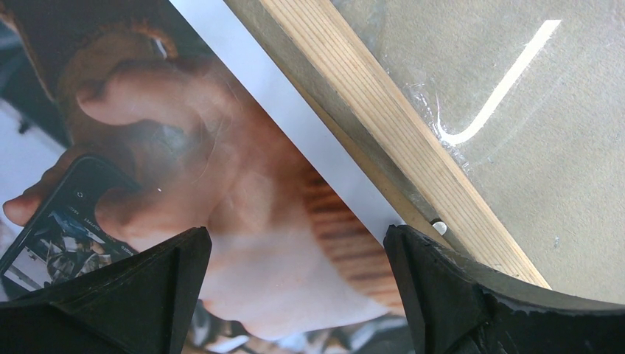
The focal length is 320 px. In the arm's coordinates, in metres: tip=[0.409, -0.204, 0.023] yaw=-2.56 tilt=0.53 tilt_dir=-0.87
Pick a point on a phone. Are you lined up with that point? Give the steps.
Phone: pixel (61, 247)
Where the gripper would land: (302, 225)
Offset right in the picture ≈ -0.127 m
Offset up in the picture ≈ -0.016 m
Picture right, in the arm's axes = (cos(yaw), sin(yaw)) = (cos(-2.56), sin(-2.56)) = (-0.836, -0.549)
Picture up, in the arm's axes = (-sin(yaw), cos(yaw)) = (0.549, -0.836)
Move = offset right * picture right + offset up * picture up = -0.127 * (-0.836, -0.549) + (-0.016) * (0.549, -0.836) = (0.097, 0.083) m
New position = tip + move = (0.409, -0.204) + (0.097, 0.083) = (0.506, -0.121) m
Length of the move = sqrt(0.097^2 + 0.083^2) = 0.128 m
Lined up (within 0.02 m)? 0.128 >= 0.02, so no
